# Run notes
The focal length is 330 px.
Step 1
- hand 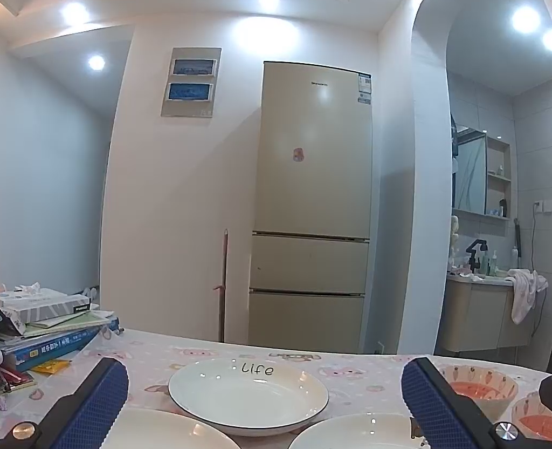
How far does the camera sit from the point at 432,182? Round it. I'd estimate 5 feet.
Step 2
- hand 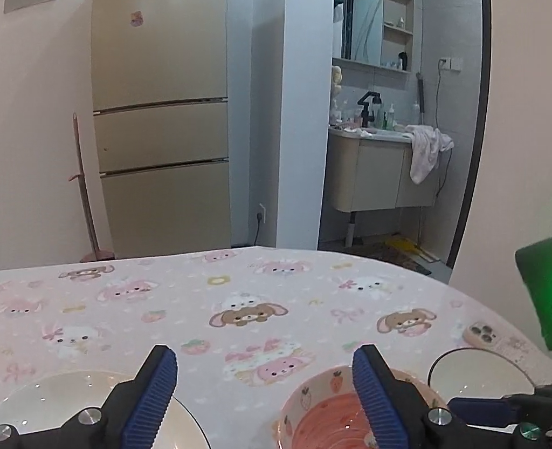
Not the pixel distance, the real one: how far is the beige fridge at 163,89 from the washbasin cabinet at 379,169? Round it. Around 4 feet.
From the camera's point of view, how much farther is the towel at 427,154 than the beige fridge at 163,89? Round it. That's about 2 feet.
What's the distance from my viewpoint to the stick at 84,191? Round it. I'd estimate 5 feet.
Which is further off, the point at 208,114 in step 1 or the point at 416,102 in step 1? The point at 208,114 in step 1 lies farther out.
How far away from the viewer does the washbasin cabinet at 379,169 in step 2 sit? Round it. That's 6 feet.
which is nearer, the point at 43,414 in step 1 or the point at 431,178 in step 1 The nearer one is the point at 43,414 in step 1.
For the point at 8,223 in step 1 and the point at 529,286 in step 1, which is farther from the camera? That would be the point at 8,223 in step 1.
